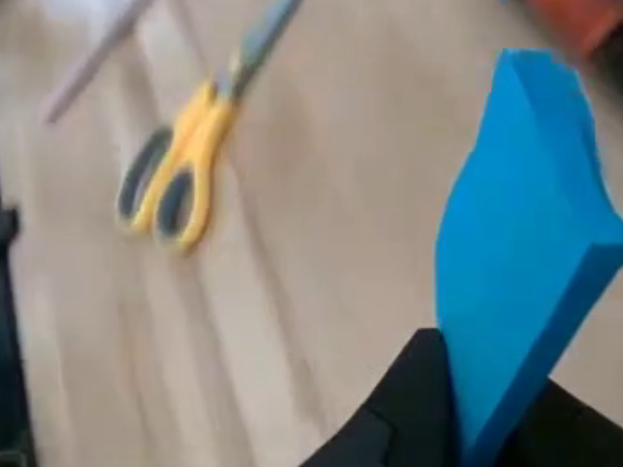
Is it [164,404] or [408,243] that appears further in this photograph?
[164,404]

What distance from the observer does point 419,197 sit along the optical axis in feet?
0.831

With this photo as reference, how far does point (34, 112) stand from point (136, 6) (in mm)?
133

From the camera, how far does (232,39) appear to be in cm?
35.1

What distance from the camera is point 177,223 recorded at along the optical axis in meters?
0.355

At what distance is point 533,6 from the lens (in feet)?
0.758

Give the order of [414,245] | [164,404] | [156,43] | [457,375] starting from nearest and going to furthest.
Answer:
1. [457,375]
2. [414,245]
3. [164,404]
4. [156,43]

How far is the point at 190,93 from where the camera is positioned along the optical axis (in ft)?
1.208

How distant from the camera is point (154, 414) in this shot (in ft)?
1.121

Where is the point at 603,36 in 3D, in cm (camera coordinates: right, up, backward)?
(10.5, 7.1, -20.5)

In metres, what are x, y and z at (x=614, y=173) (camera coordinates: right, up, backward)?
(0.108, 0.022, -0.202)

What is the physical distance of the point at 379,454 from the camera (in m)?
0.061

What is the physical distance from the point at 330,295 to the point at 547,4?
5.99 inches

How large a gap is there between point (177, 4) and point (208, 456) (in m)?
0.272

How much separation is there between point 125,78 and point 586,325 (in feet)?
1.099

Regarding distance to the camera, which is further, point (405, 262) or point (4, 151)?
point (4, 151)

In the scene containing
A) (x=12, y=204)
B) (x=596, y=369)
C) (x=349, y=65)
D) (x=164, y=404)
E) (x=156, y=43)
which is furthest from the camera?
(x=12, y=204)

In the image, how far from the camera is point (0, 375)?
0.450 meters

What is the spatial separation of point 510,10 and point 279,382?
0.195 metres

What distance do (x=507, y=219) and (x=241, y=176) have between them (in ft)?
0.858

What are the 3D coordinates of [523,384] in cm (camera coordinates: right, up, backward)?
(2.4, -1.7, -6.5)

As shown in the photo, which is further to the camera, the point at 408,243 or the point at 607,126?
the point at 408,243

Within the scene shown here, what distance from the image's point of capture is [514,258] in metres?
0.071
